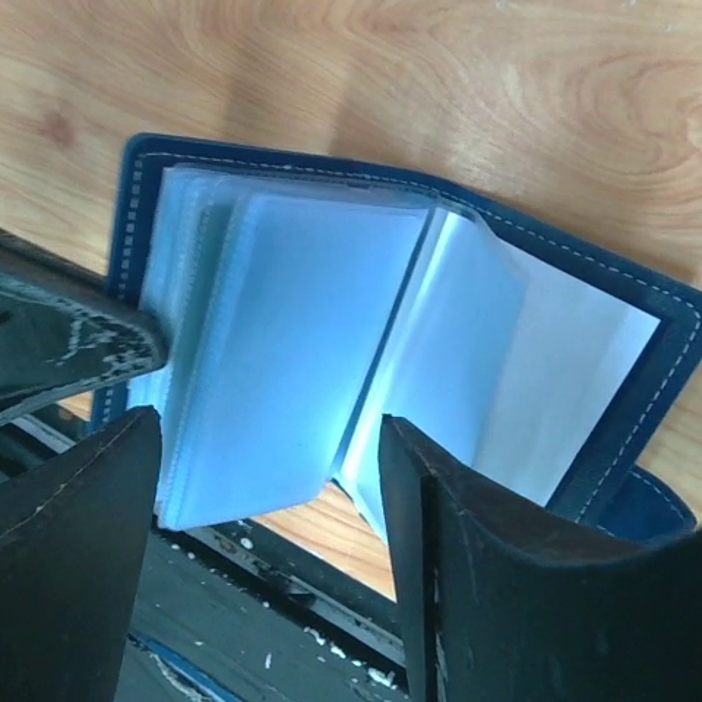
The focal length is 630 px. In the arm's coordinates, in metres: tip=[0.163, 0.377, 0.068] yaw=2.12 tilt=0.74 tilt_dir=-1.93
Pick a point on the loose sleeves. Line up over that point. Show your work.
Loose sleeves: at (293, 351)
Where the gripper would land: (266, 423)
Error right in the picture ≈ 0.005 m
Error up in the picture ≈ 0.018 m
Picture right, in the arm's axes = (cos(yaw), sin(yaw)) = (cos(2.12), sin(2.12)) = (-0.522, 0.853)
Picture up, in the arm's axes = (-sin(yaw), cos(yaw)) = (-0.853, -0.522)
Move = error right * picture right + error up * picture up = 0.005 * (-0.522, 0.853) + 0.018 * (-0.853, -0.522) = (-0.018, -0.005) m
New position = tip + move = (0.163, 0.377) + (-0.018, -0.005) = (0.145, 0.372) m
Length of the move = sqrt((-0.018)^2 + (-0.005)^2) = 0.019 m
Lined up to begin with (within 0.02 m)? 0.019 < 0.02, so yes
